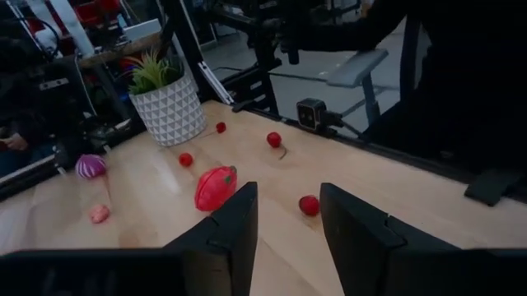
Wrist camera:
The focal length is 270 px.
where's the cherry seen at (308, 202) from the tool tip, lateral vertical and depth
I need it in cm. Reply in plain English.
Looks like 3.9 centimetres right, 10.7 centimetres down and 17.3 centimetres forward.
